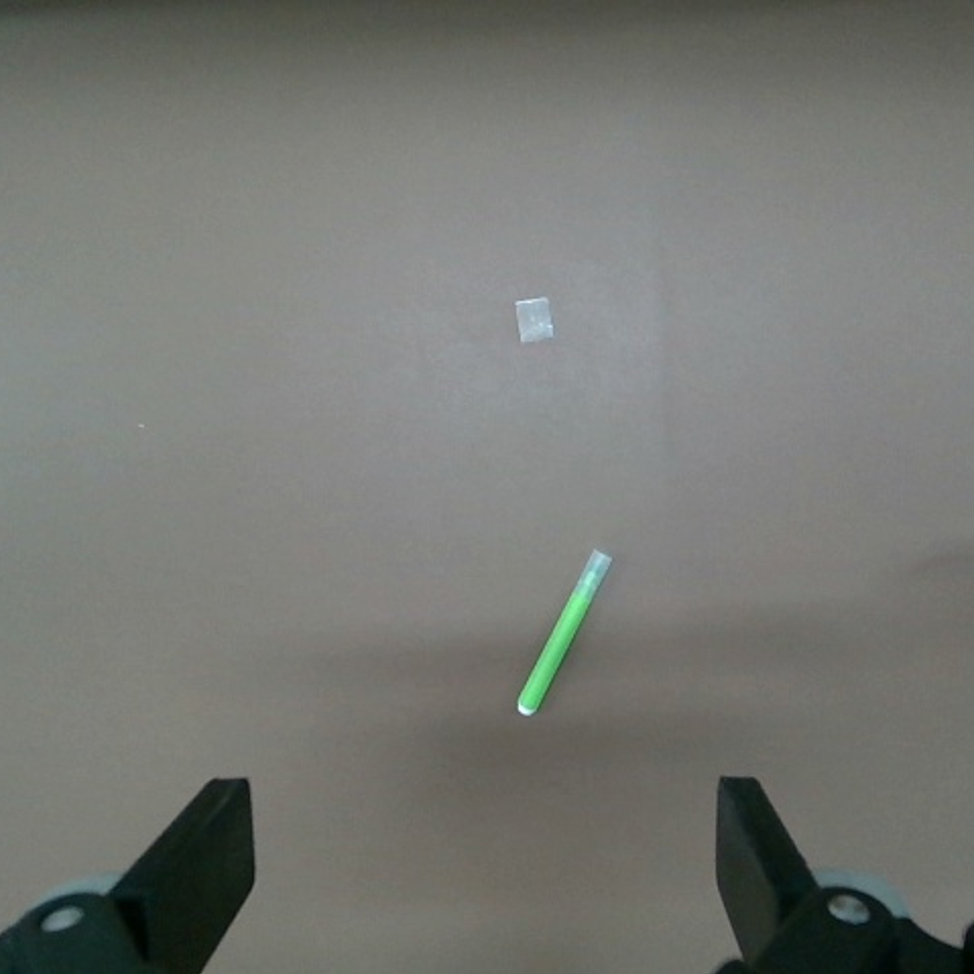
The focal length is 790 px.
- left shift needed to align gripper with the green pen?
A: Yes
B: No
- B
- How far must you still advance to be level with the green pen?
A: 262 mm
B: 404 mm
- B
